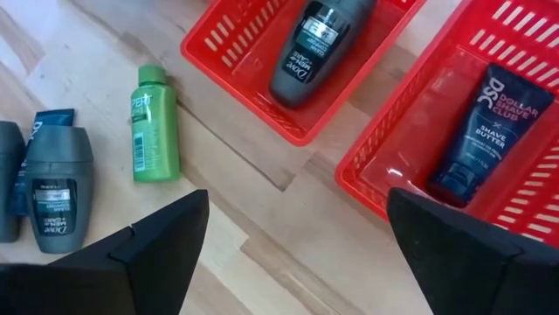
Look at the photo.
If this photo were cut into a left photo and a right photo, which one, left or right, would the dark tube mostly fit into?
right

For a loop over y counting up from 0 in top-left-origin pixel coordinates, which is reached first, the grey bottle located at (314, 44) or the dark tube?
the grey bottle

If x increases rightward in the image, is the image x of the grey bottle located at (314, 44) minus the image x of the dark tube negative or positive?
negative

